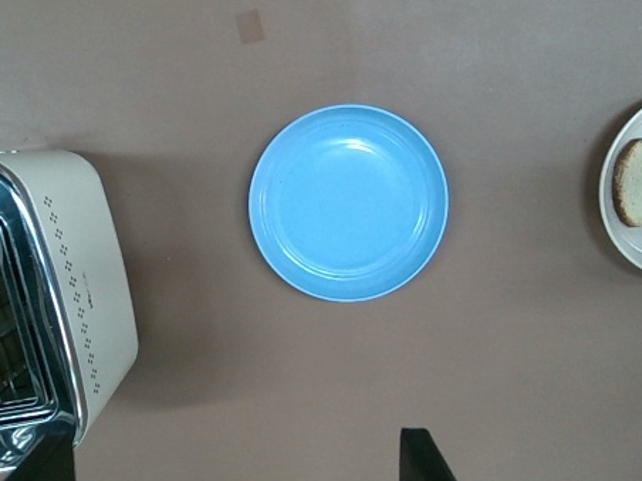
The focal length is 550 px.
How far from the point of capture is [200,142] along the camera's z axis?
1.826 ft

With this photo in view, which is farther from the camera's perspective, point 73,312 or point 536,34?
point 536,34

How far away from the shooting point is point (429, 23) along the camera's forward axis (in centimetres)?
55.2

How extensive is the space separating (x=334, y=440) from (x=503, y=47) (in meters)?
0.46

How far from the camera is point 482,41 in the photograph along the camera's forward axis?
55.9cm

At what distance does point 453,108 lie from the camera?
1.868ft

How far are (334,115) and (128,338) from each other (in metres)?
0.30

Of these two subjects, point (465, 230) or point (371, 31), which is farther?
point (465, 230)

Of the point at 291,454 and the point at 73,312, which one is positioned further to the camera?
the point at 291,454

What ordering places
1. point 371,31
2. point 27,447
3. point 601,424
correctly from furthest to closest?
1. point 601,424
2. point 371,31
3. point 27,447

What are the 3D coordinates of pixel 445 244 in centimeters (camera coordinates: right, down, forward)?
(13.0, 0.4, 59.5)

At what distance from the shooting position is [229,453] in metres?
0.62

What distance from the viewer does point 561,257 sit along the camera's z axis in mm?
606

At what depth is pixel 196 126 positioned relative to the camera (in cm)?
55.3

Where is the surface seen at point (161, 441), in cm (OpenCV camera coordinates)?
(-18.2, 23.0, 61.4)

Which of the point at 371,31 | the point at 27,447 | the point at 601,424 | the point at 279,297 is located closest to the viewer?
the point at 27,447

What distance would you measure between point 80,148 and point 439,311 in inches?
16.44

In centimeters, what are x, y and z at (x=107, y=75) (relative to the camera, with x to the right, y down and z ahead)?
(-21.6, -16.7, 53.8)

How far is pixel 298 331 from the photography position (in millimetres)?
601

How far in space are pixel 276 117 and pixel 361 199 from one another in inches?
4.76

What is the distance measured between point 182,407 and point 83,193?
10.58 inches

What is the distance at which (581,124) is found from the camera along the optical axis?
0.58 meters

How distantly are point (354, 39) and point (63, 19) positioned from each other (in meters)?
0.29
